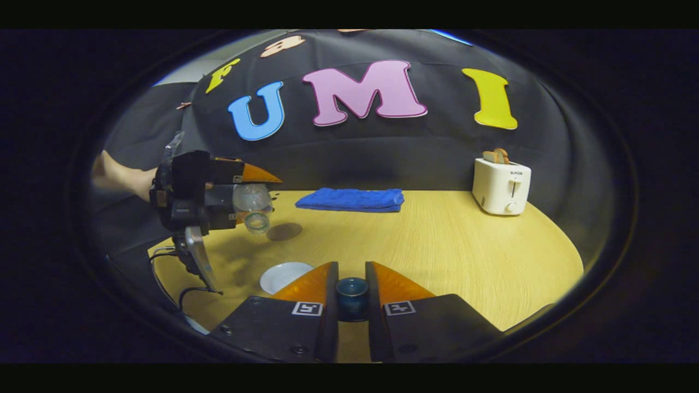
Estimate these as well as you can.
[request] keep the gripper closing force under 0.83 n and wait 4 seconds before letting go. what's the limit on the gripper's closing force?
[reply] 0.83 n
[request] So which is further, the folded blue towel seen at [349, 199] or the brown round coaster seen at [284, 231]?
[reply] folded blue towel
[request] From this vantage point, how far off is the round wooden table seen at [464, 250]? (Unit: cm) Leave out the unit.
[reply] 28.2
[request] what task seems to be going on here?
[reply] handling small containers with two grippers
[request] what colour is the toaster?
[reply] the toaster is white.
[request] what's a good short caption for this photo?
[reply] two grippers working over a table
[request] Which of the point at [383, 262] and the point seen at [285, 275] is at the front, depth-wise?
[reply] point seen at [285, 275]
